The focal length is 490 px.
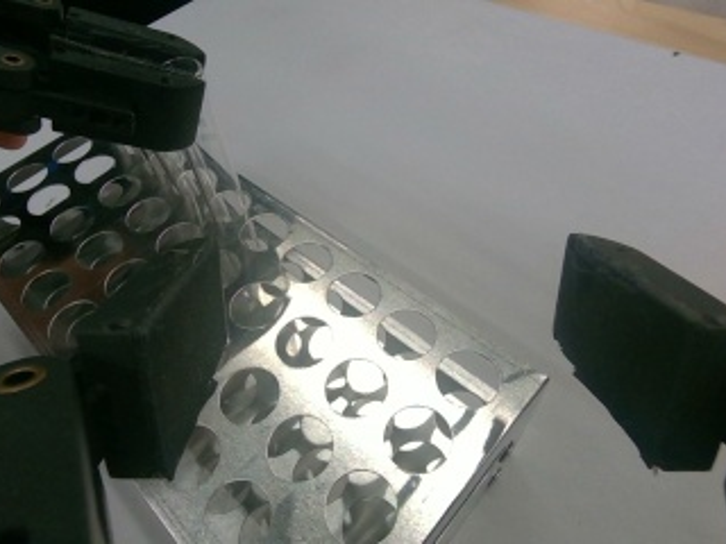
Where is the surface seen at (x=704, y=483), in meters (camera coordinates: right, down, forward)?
(0.129, 0.081, 0.187)

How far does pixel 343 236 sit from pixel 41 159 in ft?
0.500

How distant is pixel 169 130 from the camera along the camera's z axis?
0.484 ft

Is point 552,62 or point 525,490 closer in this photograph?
point 525,490

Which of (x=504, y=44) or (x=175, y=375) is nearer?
(x=175, y=375)

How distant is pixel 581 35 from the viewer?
1.220 ft

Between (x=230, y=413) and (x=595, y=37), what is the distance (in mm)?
378

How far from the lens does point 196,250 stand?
0.097m

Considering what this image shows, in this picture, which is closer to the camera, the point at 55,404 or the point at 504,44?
the point at 55,404

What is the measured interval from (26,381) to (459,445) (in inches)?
4.05

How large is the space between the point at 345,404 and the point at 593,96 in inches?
11.41

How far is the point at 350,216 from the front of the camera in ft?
0.939

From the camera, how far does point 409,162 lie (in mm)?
309

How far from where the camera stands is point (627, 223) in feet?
0.865

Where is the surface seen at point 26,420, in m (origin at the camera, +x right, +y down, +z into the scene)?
(-0.042, 0.019, 0.060)

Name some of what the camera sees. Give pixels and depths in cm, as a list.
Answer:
- rack [330,386]: 14.6 cm

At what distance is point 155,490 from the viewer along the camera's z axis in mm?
133

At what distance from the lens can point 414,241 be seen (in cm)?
27.1
